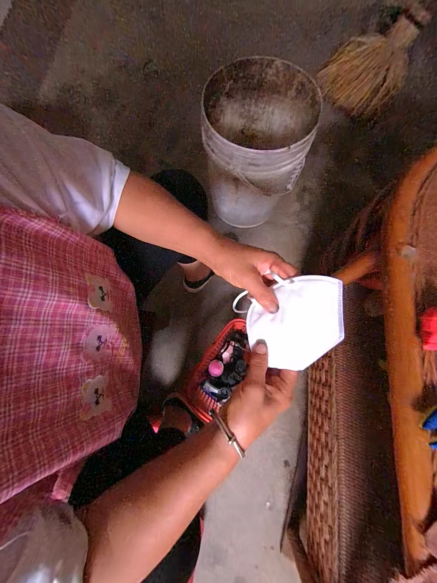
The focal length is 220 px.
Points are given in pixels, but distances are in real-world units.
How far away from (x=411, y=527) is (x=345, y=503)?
9.84 inches

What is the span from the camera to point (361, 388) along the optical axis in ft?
1.45

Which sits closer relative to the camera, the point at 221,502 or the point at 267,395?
the point at 267,395

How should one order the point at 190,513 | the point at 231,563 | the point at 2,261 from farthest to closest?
1. the point at 231,563
2. the point at 190,513
3. the point at 2,261

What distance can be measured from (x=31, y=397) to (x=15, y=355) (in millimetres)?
43

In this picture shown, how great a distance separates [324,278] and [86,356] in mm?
294

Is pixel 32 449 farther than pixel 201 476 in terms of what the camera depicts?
No

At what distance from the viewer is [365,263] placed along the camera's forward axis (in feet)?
1.53

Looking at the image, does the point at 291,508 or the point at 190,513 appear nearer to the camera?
the point at 190,513

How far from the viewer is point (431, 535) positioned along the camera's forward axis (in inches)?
8.70

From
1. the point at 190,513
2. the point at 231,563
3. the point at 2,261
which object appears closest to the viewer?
the point at 2,261

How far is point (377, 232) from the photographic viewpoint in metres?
0.50

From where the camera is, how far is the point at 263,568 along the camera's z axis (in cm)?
60.8

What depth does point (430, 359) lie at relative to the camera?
0.872 ft

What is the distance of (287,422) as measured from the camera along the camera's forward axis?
0.69m

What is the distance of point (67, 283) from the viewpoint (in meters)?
0.24

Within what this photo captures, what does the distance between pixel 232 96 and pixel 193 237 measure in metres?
0.61

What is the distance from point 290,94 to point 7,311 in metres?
0.80

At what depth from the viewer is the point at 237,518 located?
64.3 cm

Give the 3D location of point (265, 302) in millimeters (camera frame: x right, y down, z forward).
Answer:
(59, 14, 278)

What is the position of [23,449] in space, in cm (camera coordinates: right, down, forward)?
(-16.8, 13.6, 19.1)

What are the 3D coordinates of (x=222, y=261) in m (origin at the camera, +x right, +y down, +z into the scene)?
(0.006, -0.038, 0.281)

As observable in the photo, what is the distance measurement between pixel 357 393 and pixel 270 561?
0.58m
